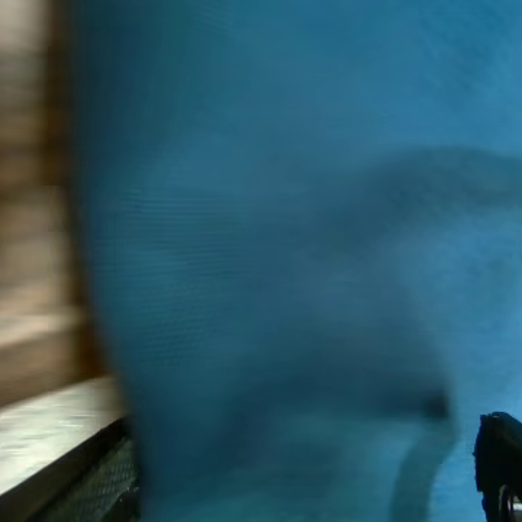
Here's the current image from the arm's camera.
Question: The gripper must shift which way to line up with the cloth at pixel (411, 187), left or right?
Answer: right

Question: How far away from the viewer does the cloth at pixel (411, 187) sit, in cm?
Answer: 10.8 centimetres

